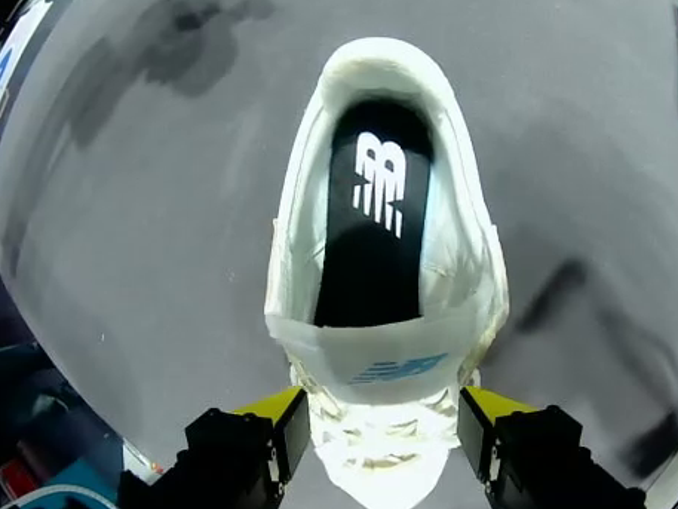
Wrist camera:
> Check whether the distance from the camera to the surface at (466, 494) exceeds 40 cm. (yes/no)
No.
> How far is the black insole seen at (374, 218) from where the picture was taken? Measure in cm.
Along the camera's viewing axis, the black insole seen at (374, 218) is 17.4 cm out.
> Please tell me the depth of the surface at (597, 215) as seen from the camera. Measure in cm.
From the lens, the surface at (597, 215) is about 18.8 cm away.
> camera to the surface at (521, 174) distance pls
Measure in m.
The z-distance from the camera to the surface at (521, 174) is 0.199 m.
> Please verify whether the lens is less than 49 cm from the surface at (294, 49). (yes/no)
Yes.
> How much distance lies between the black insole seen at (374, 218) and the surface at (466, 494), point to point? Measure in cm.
The segment joining the black insole seen at (374, 218) and the surface at (466, 494) has a length of 25.7 cm.
